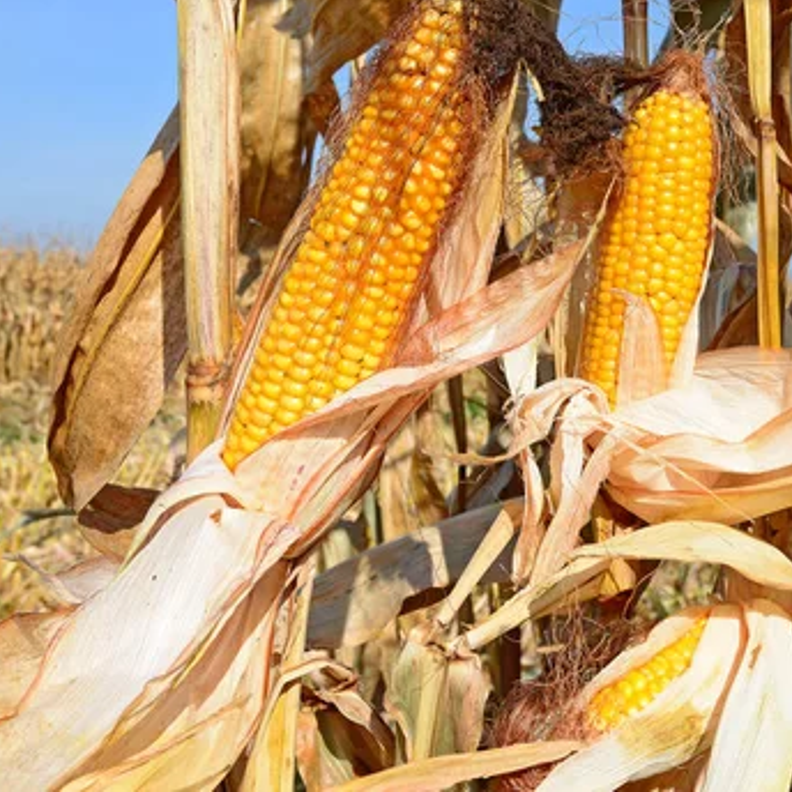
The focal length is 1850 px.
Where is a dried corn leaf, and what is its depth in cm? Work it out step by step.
Position in the image: (123, 330)
Endpoints: (77, 505), (173, 113)
Span in pixels = sqrt((173 - 77)^2 + (505 - 113)^2) = 404 px
True span: about 16.1 cm
Depth = focal length * true span / span in pixels = 1850 * 16.1 / 404 = 73.7 cm
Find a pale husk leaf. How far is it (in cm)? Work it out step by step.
Position in the image: (650, 549)
Endpoints: (461, 641), (774, 549)
Span in pixels = sqrt((774 - 461)^2 + (641 - 549)^2) = 326 px
True span: about 11.7 cm
Depth = focal length * true span / span in pixels = 1850 * 11.7 / 326 = 66.4 cm
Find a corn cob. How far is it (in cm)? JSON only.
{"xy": [381, 208], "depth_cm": 62.0}
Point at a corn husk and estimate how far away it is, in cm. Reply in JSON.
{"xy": [779, 427], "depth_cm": 67.6}
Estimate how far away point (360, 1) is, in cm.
73.6
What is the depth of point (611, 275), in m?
0.687
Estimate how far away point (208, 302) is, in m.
0.639
